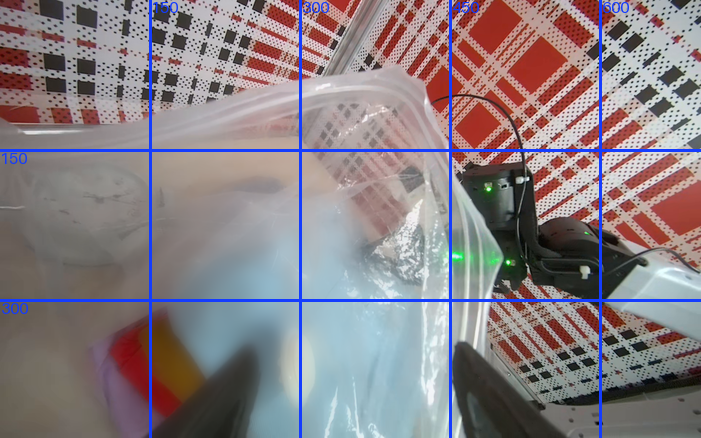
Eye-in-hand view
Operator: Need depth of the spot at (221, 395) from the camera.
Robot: ~0.07 m
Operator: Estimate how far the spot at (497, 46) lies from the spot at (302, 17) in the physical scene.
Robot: ~0.41 m
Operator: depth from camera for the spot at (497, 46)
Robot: ~0.51 m
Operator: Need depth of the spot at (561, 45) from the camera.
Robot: ~0.46 m
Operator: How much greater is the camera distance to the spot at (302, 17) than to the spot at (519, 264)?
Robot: ~0.25 m
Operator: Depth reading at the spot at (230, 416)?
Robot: ~0.08 m
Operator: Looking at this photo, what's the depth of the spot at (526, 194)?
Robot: ~0.26 m
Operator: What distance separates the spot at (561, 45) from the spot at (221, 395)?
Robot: ~0.68 m
